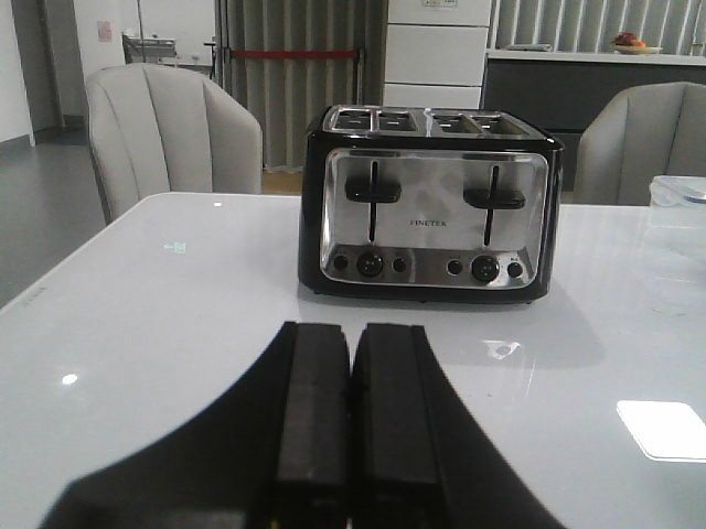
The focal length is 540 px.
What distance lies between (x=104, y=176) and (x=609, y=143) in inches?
57.94

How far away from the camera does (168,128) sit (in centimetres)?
155.3

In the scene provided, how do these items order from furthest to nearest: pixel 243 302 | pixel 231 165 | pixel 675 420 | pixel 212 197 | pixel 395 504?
pixel 231 165, pixel 212 197, pixel 243 302, pixel 675 420, pixel 395 504

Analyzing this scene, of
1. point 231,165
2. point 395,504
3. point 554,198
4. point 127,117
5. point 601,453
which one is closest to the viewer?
point 395,504

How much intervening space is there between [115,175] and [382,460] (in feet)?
4.784

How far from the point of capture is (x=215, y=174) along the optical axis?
171.7 cm

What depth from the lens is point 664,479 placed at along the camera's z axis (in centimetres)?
35.4

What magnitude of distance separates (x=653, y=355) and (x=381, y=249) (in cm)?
26.8

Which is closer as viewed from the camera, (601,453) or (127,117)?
(601,453)

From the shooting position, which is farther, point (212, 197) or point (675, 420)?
point (212, 197)

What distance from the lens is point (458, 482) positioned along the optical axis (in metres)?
0.071

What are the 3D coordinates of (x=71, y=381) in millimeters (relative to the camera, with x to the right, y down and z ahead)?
(-223, 112, 431)

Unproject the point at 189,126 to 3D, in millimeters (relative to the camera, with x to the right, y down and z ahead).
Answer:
(-486, -336, 1604)

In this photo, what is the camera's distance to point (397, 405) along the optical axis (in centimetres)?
8.7

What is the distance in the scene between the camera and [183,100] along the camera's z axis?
157.6 cm

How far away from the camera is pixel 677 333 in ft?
1.755

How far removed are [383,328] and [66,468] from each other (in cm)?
32.7

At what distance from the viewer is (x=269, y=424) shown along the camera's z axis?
8.0cm

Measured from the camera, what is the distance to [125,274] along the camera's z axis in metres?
0.620

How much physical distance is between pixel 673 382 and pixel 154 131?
1.401 metres

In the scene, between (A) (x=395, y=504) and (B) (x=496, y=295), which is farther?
(B) (x=496, y=295)

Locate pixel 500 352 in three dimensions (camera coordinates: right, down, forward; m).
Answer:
(0.132, 0.102, 0.491)
